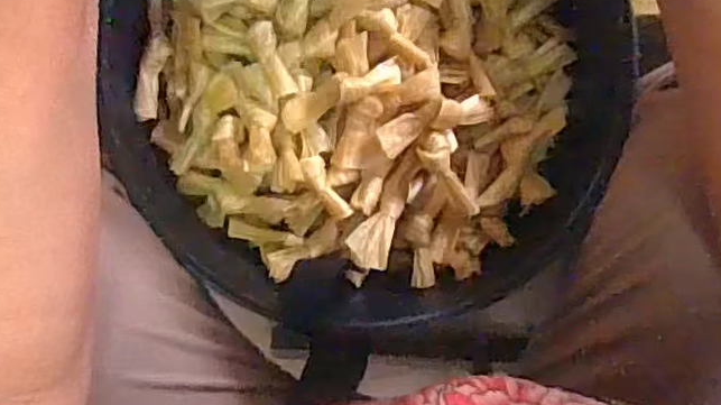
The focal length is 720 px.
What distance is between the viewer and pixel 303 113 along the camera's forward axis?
1.435 feet

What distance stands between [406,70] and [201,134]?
0.443 ft

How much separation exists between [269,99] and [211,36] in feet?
0.209

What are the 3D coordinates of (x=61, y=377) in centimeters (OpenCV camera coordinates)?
(-11.8, 6.9, 28.3)

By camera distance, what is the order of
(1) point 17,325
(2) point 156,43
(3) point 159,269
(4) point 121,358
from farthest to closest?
(2) point 156,43, (3) point 159,269, (4) point 121,358, (1) point 17,325

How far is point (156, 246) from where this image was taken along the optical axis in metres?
0.398

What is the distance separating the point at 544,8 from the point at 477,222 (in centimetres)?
14.8

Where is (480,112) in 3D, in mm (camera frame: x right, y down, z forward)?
(75, -57, 453)

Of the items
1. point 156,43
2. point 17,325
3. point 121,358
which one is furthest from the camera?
point 156,43

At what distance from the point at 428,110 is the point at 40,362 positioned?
259 mm

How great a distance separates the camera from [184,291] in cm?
40.8

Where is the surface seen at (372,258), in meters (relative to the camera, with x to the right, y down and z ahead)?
(0.007, 0.034, 0.441)

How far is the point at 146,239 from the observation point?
1.283 ft

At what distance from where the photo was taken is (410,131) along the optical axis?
442 millimetres

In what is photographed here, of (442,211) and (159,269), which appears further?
(442,211)

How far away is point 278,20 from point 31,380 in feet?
0.819

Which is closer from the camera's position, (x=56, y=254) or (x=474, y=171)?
(x=56, y=254)

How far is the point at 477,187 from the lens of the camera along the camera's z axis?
0.481 metres

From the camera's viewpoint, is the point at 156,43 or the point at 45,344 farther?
the point at 156,43

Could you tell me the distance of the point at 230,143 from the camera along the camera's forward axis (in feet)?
1.411

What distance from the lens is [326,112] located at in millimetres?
447

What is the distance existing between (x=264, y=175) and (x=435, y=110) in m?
0.117

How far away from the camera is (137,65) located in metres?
0.446
